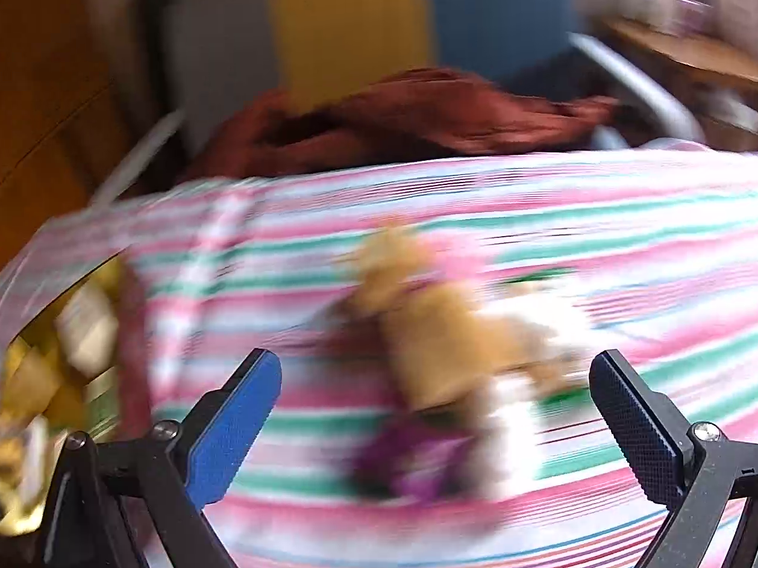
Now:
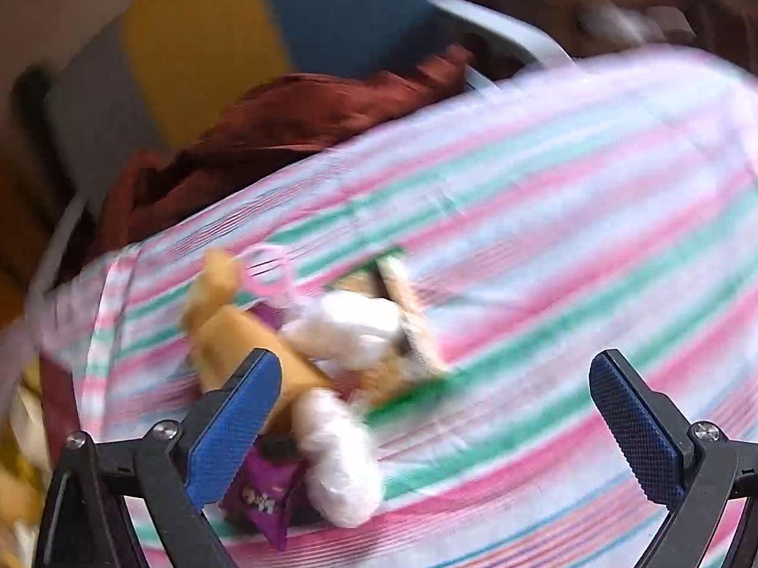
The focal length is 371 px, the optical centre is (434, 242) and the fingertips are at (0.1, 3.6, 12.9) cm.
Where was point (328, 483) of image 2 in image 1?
[491, 459]
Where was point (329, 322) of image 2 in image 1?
[521, 319]
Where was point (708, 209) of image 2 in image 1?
out of view
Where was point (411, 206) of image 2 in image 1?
[576, 234]
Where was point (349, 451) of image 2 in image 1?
[518, 433]
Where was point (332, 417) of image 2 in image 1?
[508, 401]
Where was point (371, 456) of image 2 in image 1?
[534, 440]
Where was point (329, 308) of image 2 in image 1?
[523, 307]
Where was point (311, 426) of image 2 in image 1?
[485, 407]
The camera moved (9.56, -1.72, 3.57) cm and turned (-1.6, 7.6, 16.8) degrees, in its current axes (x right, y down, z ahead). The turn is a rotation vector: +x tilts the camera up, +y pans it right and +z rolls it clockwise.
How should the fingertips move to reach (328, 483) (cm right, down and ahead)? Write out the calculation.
Same point in image 1: (491, 459)
Lens distortion: too large to triangulate
Depth: about 14.6 cm
Right of the camera: about -5.1 cm
Down from the camera: about 11.6 cm
From the fingertips = (right, down, depth) - fingertips = (-5.1, 11.6, 14.6) - (0.1, 3.6, 12.9) = (-5.2, 8.0, 1.7) cm
Would closing now pinch that exact spot? no
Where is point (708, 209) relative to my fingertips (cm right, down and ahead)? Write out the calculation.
Same point in image 1: out of view, so can't triangulate
Depth: about 23.6 cm
Right of the camera: about 21.9 cm
Down from the camera: about -2.7 cm
From the fingertips = (right, down, depth) - fingertips = (21.9, -2.7, 23.6) - (0.1, 3.6, 12.9) = (21.8, -6.3, 10.7) cm
Would closing now pinch that exact spot? no
